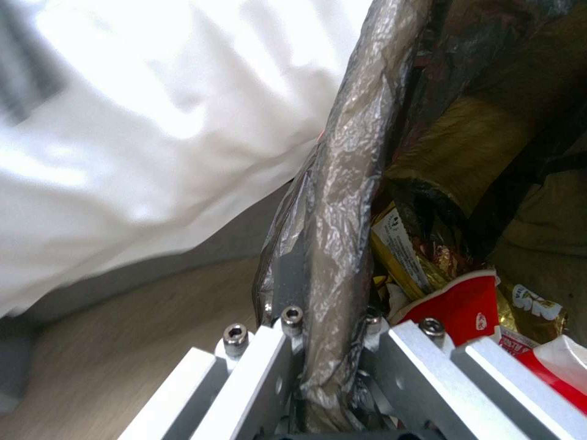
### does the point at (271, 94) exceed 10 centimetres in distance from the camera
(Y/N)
Y

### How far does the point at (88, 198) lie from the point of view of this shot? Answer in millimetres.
It's about 292 millimetres away.

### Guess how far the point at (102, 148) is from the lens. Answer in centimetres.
Somewhere near 27.4 centimetres.

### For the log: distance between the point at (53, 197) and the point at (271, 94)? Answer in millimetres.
roughly 222 millimetres

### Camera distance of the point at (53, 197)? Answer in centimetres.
Approximately 28.3 centimetres.

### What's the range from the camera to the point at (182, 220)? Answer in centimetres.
It's roughly 34.9 centimetres from the lens.

